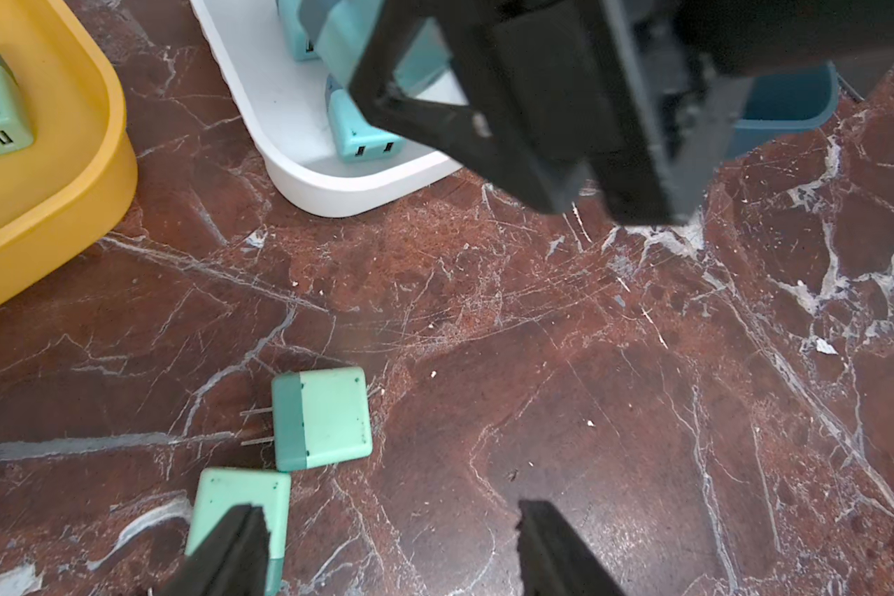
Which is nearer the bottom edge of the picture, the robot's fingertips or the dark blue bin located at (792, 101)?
The robot's fingertips
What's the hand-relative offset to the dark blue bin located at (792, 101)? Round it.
Right 28 centimeters, up 3 centimeters, forward 28 centimeters
